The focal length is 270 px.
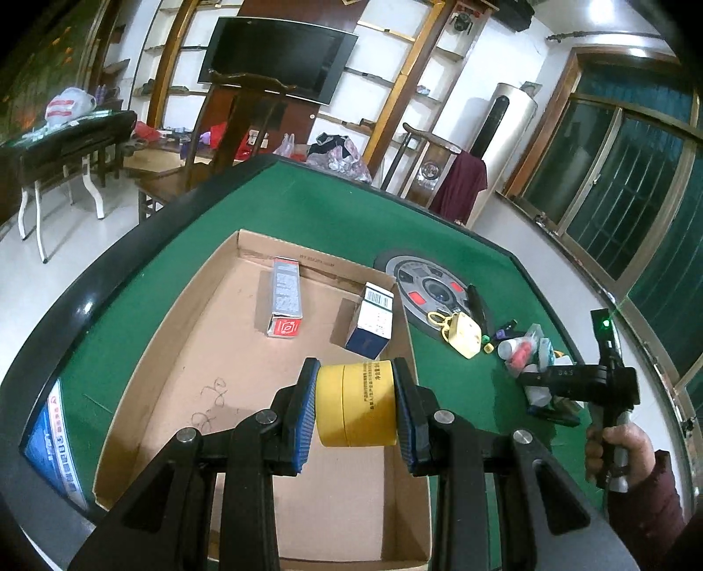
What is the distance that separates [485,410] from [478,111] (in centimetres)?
225.0

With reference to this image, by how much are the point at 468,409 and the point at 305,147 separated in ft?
6.809

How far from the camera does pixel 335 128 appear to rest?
1.873 m

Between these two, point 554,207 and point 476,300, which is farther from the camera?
point 554,207

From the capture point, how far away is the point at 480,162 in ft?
3.740

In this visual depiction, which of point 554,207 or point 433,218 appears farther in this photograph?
point 554,207

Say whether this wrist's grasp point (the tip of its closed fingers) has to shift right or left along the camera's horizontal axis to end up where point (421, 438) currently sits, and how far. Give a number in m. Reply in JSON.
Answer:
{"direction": "right", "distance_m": 0.020}

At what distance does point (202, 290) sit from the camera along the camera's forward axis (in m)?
0.224

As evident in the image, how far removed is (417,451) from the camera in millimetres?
63

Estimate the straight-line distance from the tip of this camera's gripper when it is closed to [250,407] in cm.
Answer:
10.0

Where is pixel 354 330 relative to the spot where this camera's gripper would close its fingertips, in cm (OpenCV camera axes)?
(0.4, -0.7, 11.6)

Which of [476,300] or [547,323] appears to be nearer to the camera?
[476,300]

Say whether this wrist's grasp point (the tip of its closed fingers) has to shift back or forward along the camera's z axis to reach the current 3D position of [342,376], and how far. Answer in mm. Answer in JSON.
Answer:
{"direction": "back", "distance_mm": 30}

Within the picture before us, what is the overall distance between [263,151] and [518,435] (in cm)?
232.5

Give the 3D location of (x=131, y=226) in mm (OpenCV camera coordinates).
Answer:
(-1333, -444, 1204)

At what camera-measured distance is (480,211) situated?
2038 millimetres

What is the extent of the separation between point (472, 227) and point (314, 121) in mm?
1575

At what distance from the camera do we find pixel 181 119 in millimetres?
1691

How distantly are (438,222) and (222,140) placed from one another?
77.9 cm

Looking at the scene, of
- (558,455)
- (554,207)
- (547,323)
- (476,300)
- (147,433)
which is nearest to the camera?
(147,433)

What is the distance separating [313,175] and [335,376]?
0.648 m

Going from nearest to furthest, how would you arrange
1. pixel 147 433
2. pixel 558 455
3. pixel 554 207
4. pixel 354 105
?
pixel 147 433 → pixel 558 455 → pixel 554 207 → pixel 354 105

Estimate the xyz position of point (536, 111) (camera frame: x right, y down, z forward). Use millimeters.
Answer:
(1420, -1437, 1320)

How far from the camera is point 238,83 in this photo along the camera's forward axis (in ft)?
1.932

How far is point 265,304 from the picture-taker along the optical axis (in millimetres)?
263

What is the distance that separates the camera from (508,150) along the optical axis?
1578 mm

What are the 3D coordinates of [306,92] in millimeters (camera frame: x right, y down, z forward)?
(-333, -1571, 1595)
